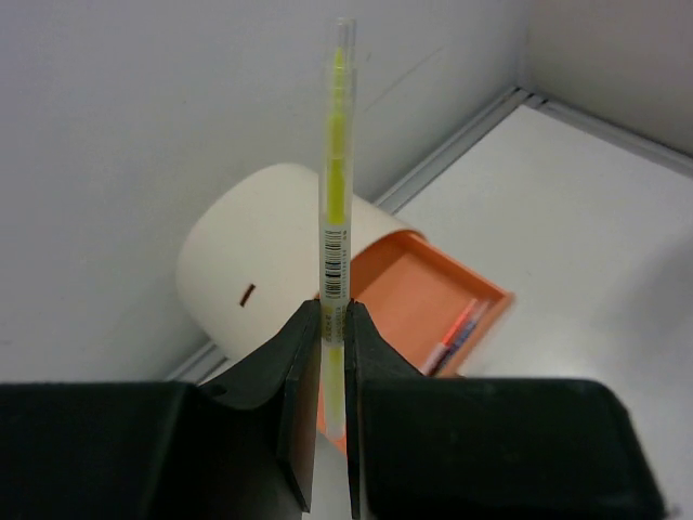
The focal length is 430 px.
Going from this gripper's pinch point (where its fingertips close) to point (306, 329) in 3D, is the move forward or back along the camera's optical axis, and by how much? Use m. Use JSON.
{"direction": "back", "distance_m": 0.035}

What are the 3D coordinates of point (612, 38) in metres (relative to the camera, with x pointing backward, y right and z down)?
(-0.652, 0.406, -0.345)

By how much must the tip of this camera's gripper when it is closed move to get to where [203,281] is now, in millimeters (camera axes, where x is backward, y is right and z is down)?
(-255, -134, 1)

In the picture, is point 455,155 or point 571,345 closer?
point 571,345

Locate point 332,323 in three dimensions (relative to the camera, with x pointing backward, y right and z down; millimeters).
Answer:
(-135, -6, 20)

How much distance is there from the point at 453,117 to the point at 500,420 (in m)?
0.790

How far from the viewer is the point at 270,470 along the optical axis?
0.194 ft

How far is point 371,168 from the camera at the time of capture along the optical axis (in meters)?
0.691

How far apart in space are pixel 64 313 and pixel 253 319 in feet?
0.918

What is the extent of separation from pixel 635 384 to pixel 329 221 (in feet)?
1.679

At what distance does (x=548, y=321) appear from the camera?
0.540m

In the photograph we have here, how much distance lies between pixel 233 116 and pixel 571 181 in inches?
19.67

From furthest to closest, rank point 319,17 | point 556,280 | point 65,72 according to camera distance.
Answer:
point 556,280 > point 319,17 > point 65,72

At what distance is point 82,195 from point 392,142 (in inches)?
17.62

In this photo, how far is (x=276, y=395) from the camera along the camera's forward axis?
68 mm

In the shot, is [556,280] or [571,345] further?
[556,280]

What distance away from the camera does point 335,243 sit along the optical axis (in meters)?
0.125

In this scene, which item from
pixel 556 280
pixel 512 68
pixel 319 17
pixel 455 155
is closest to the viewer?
pixel 319 17

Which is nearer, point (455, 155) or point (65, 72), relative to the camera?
point (65, 72)

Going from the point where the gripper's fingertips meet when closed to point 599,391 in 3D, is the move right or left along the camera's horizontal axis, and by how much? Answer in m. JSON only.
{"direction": "right", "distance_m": 0.027}

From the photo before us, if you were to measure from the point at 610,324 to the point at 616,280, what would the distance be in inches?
2.59

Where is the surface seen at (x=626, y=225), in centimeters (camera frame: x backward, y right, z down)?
(-58.6, 38.4, -4.8)

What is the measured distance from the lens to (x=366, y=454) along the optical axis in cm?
3.2

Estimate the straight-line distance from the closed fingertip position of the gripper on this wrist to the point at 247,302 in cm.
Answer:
23.3

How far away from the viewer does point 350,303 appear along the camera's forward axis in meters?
0.139

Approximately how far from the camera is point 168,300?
0.572m

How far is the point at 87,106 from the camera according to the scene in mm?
389
